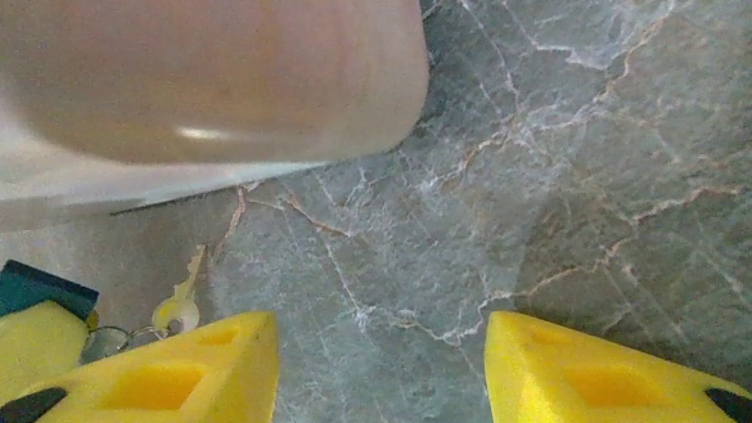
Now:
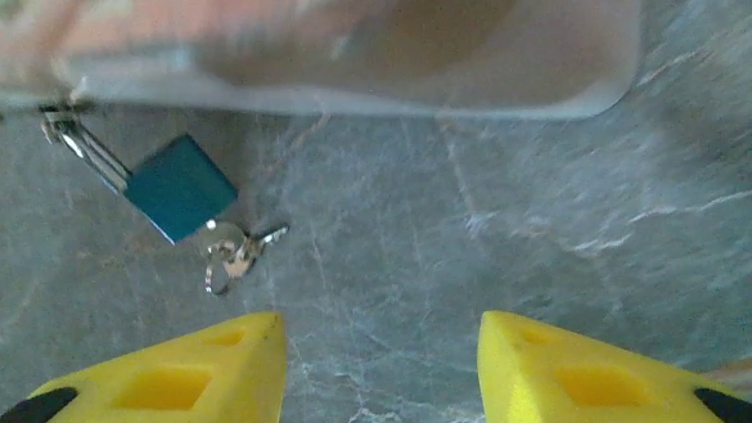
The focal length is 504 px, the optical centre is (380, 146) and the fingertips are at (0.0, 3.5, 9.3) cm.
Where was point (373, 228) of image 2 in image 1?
[288, 327]
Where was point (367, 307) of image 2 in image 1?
[299, 403]
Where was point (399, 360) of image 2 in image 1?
out of view
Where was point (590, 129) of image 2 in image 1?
[428, 221]
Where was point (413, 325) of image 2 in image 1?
[336, 419]
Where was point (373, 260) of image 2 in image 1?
[295, 357]
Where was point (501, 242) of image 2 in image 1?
[385, 335]
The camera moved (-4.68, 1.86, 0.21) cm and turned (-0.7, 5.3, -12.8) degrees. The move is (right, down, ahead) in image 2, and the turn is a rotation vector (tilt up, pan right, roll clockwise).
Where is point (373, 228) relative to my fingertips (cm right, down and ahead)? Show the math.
Same point in image 1: (288, 327)
Lens distortion: small
Without the rotation = (288, 327) rotated by (0.7, -5.3, 12.8) degrees = (201, 294)
Disparity in x = 201 - 373 = -172 px
Pixels from centre = 201 - 380 = -179 px
Depth = (focal length · move right - pixels from centre · move ahead) / disparity = (504 · (-4.68) - (-179) · 0.21) / (-172) = (-2358.72 - (-37.59)) / (-172) = -2321.13 / (-172) = 13.5 cm
Right of the camera = (x - centre x) · depth / focal length = (373 - 380) · 13.5 / 504 = -0.2 cm
Down from the camera = (y - centre y) · depth / focal length = (228 - 146) · 13.5 / 504 = 2.2 cm
From the fingertips = (right, down, depth) - fingertips = (-0.2, 2.2, 13.5) - (0.0, 3.5, 9.3) = (-0.2, -1.3, 4.2) cm
Would closing now pinch that exact spot? no
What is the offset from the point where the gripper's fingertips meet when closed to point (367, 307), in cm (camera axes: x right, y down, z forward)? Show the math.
Same point in image 1: (299, 403)
Lens distortion: small
Without the rotation = (299, 403) rotated by (0.7, -5.3, 12.8) degrees = (195, 372)
Disparity in x = 195 - 367 = -172 px
Pixels from centre = 195 - 380 = -185 px
Depth = (focal length · move right - pixels from centre · move ahead) / disparity = (504 · (-4.68) - (-185) · 0.21) / (-172) = (-2358.72 - (-38.85)) / (-172) = -2319.87 / (-172) = 13.5 cm
Right of the camera = (x - centre x) · depth / focal length = (367 - 380) · 13.5 / 504 = -0.3 cm
Down from the camera = (y - centre y) · depth / focal length = (307 - 146) · 13.5 / 504 = 4.3 cm
From the fingertips = (right, down, depth) - fingertips = (-0.3, 4.3, 13.5) - (0.0, 3.5, 9.3) = (-0.3, 0.8, 4.2) cm
Would closing now pinch that exact spot? no
